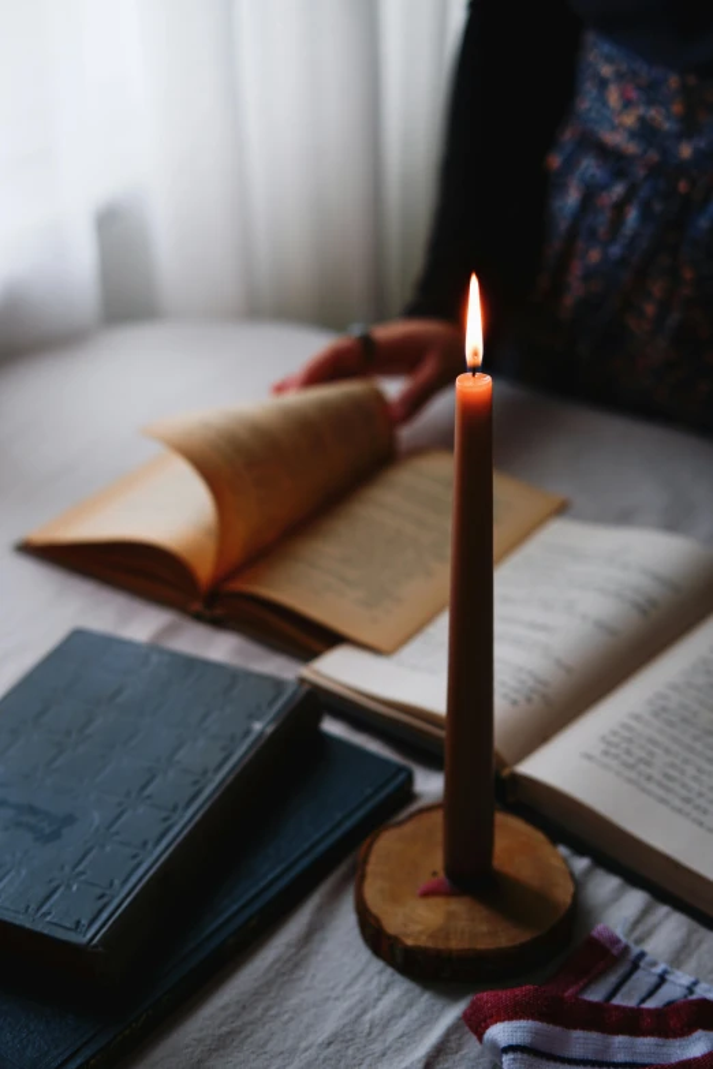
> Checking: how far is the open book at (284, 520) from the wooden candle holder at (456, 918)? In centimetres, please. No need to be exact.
36
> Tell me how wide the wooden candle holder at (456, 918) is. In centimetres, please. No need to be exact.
10
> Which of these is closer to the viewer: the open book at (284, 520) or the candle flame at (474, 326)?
candle flame
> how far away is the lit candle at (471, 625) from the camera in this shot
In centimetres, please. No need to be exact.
77
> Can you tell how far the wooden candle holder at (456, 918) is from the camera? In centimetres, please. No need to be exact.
81
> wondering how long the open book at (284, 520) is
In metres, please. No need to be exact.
0.32
